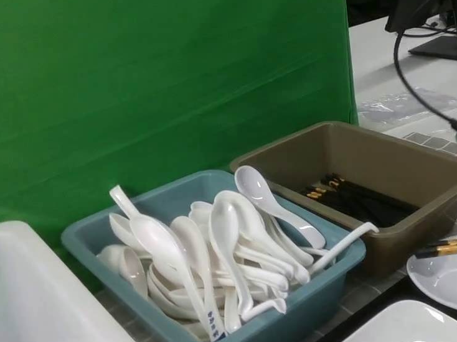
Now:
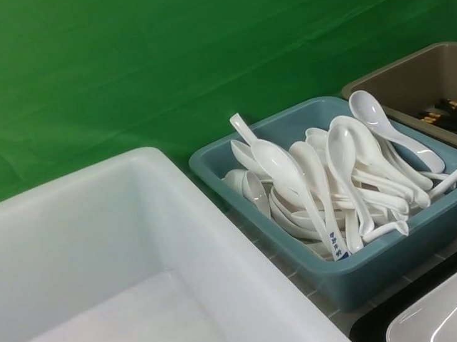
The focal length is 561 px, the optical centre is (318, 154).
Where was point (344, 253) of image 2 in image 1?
[221, 333]
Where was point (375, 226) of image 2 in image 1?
[254, 303]
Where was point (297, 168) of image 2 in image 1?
[177, 244]
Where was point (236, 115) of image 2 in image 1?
[117, 187]
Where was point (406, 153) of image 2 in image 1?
[289, 229]
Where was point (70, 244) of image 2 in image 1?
out of view
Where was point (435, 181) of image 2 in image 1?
[315, 256]
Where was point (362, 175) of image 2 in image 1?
[245, 250]
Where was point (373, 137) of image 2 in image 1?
[257, 212]
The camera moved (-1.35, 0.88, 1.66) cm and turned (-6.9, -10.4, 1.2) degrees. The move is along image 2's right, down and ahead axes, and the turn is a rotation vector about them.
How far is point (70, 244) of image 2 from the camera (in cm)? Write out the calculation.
Same point in image 1: out of view, so can't triangulate
Estimated depth ~ 58.7 cm
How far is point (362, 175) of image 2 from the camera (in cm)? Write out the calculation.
Same point in image 1: (245, 250)
Lens distortion: small
Corrected for the turn = (245, 250) rotated by (6.9, 10.4, -1.2) degrees = (349, 181)
Disparity in x = 349 - 362 = -13 px
Pixels from centre = 349 - 318 = 31 px
Depth = (focal length * move right - pixels from centre * move ahead) / disparity = (561 * (-1.35) - 31 * 1.66) / (-13) = (-757.35 - 51.46) / (-13) = -808.81 / (-13) = 62.2 cm
